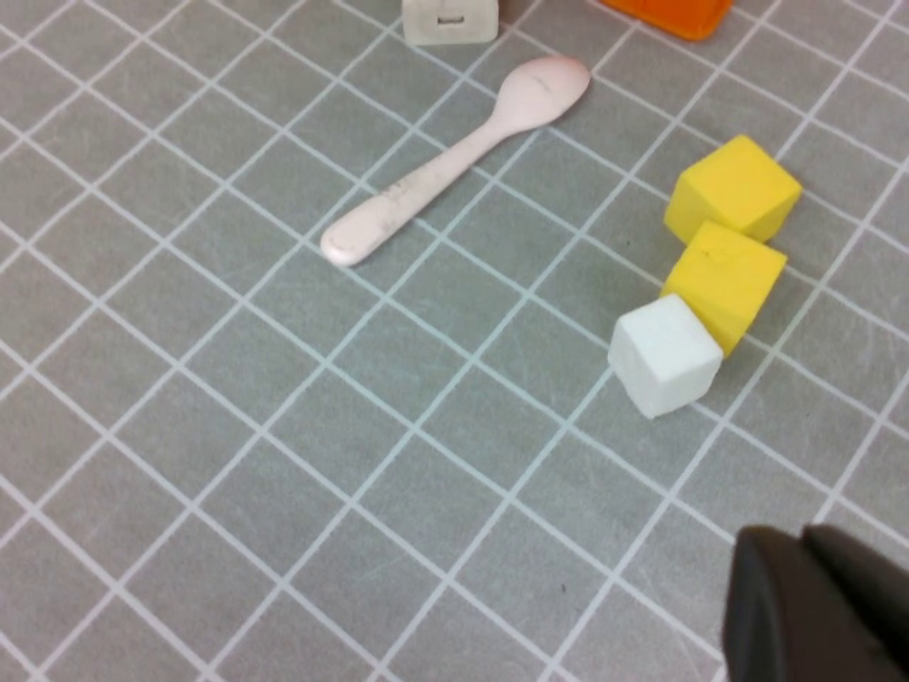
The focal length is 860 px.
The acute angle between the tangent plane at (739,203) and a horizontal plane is 2°.
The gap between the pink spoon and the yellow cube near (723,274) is 96 millimeters.
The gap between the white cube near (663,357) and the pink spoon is 107 millimeters.
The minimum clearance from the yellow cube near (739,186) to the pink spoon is 71 millimeters.
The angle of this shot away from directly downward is 24°.
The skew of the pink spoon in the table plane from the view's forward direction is 43°.
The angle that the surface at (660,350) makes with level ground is 2°.
